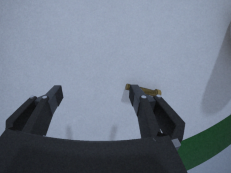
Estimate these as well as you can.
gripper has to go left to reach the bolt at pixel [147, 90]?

No.

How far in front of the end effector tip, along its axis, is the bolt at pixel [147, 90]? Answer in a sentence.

For the fingertips to be even with the bolt at pixel [147, 90], the arm must advance 2.9 cm.

